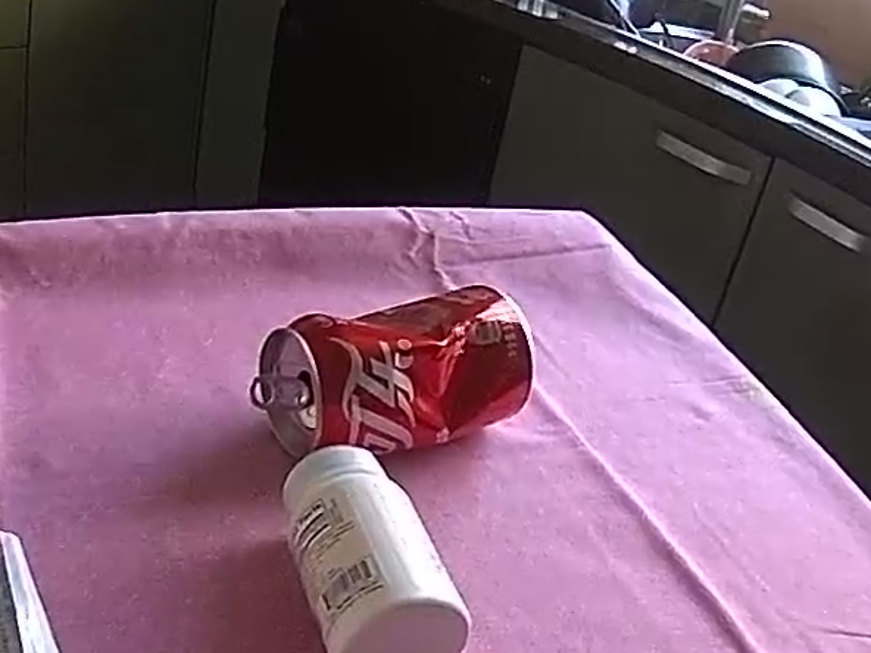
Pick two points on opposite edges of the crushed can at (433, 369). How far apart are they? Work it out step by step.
True span ≈ 12.2 cm
Edge pixels: (251, 403), (532, 351)
Apparent span = √((532 − 251)² + (403 − 351)²) = 286 px
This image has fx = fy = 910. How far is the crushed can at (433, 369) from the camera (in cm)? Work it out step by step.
Depth = focal length × true span / apparent span = 910 × 12.2 / 286 = 38.8 cm
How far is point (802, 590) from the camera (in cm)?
37.1
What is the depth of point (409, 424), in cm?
36.5
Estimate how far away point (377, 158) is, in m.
1.37
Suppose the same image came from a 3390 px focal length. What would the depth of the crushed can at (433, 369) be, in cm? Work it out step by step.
Depth = focal length × true span / apparent span = 3390 × 12.2 / 286 = 144.6 cm
